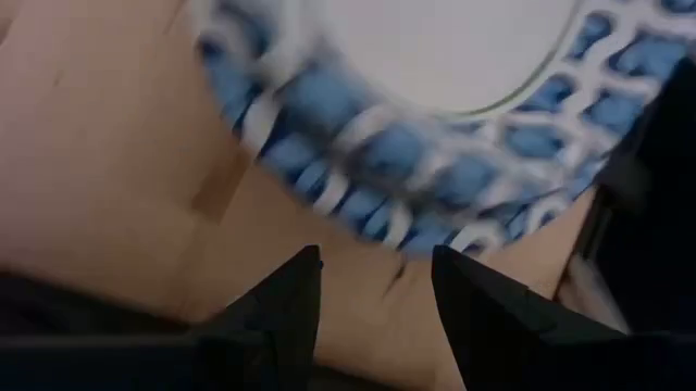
distance from camera to the spot at (67,97): 132mm.
depth of the spot at (154,313): 150mm.
the spot at (425,302) rearward offset from the spot at (252,136): 71mm.
the spot at (171,54) → the spot at (425,302) length: 171mm.
the spot at (214,140) distance from lens: 150mm.
